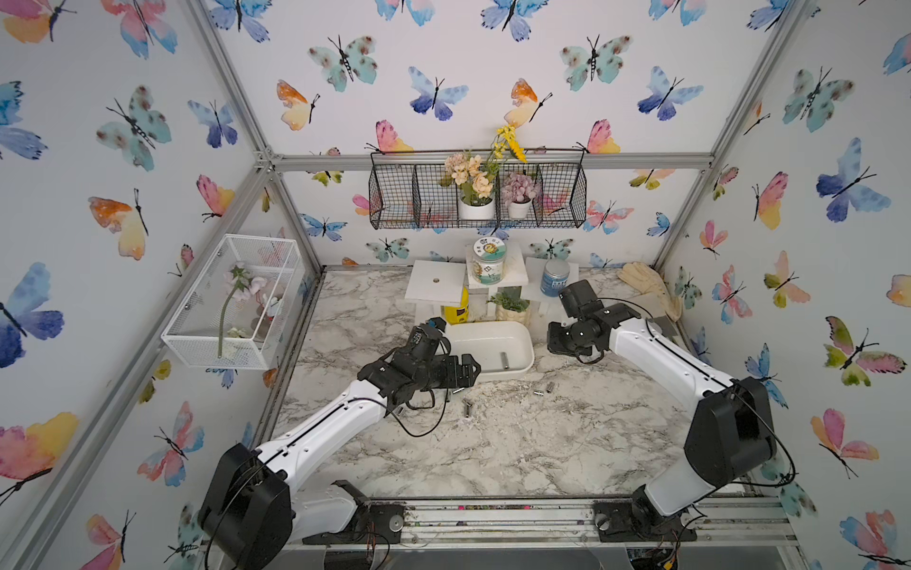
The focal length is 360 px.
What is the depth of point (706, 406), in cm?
44.9
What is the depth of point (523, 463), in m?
0.837
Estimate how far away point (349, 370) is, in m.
0.990
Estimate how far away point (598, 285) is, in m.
1.193
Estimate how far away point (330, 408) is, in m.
0.507
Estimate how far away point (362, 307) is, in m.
1.131
